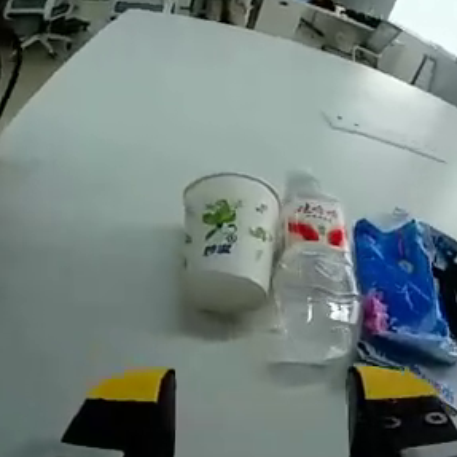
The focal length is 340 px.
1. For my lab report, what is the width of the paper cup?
The span of the paper cup from edge to edge is 5.7 centimeters.
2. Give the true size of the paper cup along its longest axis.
The length of the paper cup is about 9.4 centimeters.
